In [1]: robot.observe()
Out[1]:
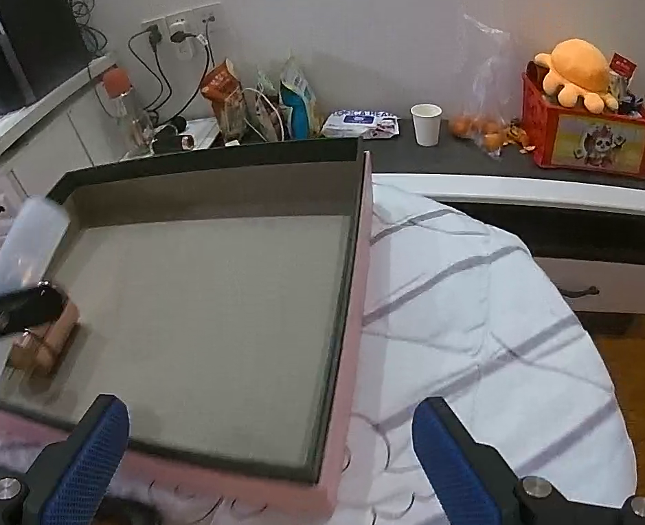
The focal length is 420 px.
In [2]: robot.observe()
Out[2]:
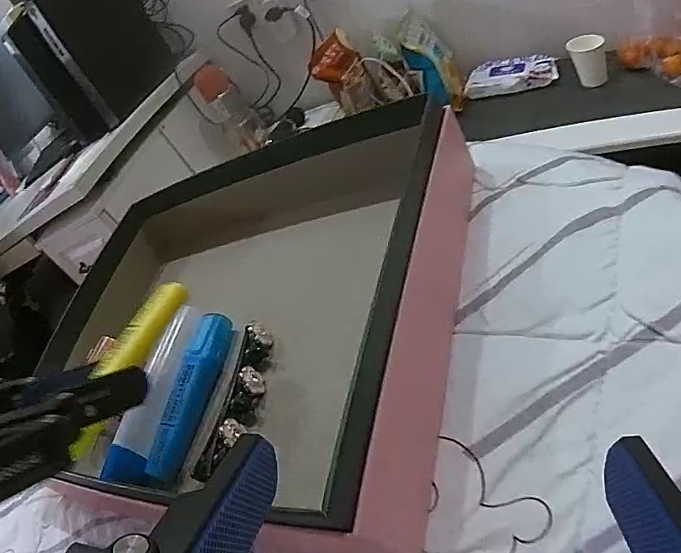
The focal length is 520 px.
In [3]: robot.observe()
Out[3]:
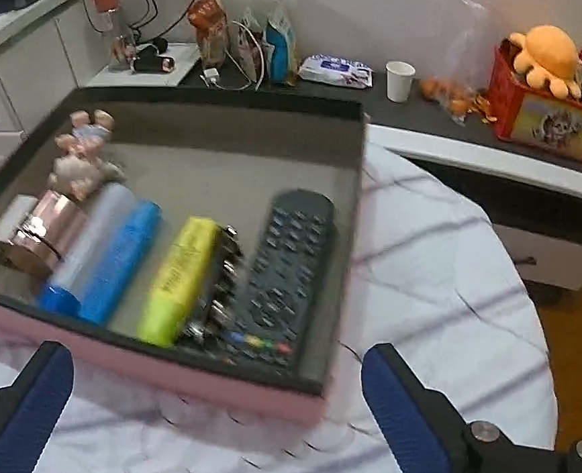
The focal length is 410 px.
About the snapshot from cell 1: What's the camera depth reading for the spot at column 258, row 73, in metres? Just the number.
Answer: 1.066
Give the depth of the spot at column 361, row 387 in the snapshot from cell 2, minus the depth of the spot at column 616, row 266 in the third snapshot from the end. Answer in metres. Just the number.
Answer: -0.674
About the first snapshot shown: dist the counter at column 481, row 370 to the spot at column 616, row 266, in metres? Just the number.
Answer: 0.884
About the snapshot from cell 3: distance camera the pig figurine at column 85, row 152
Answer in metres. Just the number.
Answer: 0.307
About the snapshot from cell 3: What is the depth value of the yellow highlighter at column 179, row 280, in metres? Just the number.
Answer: 0.254
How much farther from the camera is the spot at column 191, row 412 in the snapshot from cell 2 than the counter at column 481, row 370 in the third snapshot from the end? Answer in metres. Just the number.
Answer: 0.059
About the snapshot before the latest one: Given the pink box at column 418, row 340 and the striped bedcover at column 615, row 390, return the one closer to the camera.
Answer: striped bedcover
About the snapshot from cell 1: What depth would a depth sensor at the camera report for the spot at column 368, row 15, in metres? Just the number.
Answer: 0.917
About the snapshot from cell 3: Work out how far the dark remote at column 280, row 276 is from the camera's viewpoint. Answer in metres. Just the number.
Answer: 0.258
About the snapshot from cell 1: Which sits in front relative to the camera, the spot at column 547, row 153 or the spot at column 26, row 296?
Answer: spot at column 26, row 296
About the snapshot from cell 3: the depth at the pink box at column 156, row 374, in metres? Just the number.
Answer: 0.205
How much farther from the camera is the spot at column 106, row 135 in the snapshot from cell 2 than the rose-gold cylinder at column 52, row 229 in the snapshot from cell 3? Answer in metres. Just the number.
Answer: 0.785
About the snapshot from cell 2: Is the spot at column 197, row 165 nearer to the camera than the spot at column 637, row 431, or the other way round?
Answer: spot at column 637, row 431
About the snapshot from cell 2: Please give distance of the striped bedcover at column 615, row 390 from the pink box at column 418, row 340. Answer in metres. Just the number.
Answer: 0.079
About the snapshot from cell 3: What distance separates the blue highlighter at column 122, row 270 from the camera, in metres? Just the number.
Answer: 0.261
